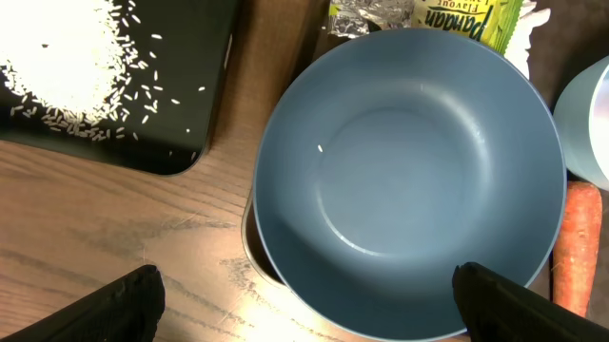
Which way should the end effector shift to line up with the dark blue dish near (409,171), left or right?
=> Confirmed: right.
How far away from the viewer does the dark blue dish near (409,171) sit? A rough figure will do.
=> I'd estimate 24 centimetres.
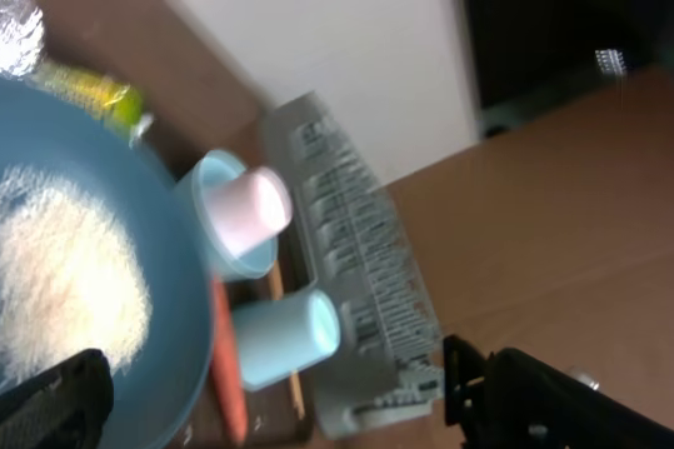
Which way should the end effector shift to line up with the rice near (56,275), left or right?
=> Confirmed: left.
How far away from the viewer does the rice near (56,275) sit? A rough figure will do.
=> I'd estimate 23 centimetres.
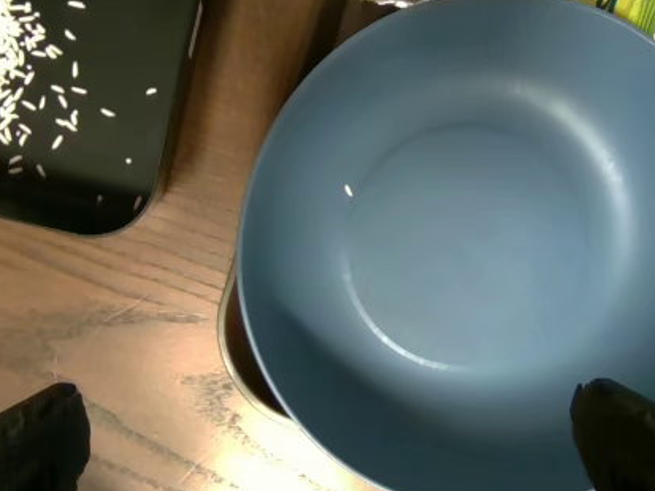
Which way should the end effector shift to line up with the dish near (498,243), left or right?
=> Confirmed: right.
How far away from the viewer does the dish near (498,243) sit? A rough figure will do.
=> I'd estimate 24 centimetres.
